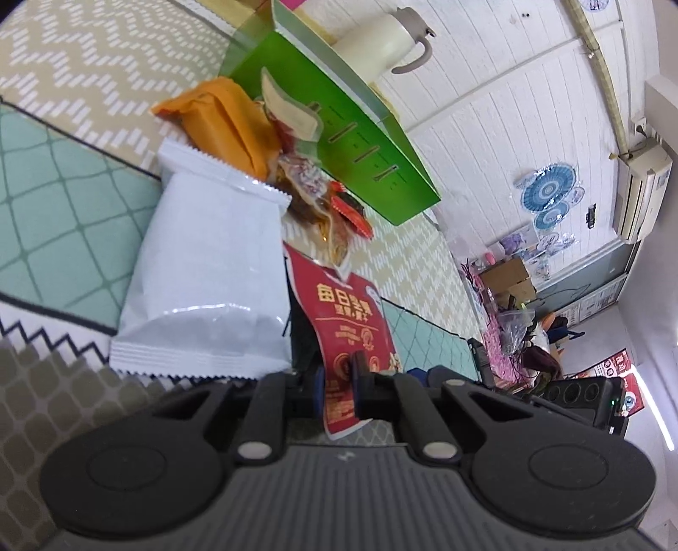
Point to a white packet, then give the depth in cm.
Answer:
(211,274), 10.7 cm

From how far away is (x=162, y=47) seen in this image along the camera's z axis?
16.2 cm

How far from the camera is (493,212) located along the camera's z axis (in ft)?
4.154

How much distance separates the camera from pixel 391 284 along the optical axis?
0.302 metres

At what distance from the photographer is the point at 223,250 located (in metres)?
0.115

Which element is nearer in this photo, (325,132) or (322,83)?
(322,83)

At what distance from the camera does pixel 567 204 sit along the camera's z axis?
1.291 m

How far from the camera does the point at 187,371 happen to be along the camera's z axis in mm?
98

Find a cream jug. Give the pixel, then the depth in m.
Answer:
(381,43), 0.532 m

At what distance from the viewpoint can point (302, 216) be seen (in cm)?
21.9

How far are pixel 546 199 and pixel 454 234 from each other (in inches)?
25.73

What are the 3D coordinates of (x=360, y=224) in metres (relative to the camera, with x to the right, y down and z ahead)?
(0.010, -0.047, 0.258)

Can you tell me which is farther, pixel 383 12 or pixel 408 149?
pixel 383 12

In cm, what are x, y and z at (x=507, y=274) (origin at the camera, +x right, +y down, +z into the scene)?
(83.8, -4.0, 153.4)

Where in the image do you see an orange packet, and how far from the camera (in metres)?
[228, 123], 0.159 metres

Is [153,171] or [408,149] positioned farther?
[408,149]

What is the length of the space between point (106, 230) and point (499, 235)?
1.592 m

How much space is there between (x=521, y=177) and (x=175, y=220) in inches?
52.17

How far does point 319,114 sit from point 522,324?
1.370 m

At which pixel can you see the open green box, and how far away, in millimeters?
[340,131], 254 millimeters

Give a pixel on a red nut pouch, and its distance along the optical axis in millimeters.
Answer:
[345,313], 170 millimeters

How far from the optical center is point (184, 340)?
0.100 metres
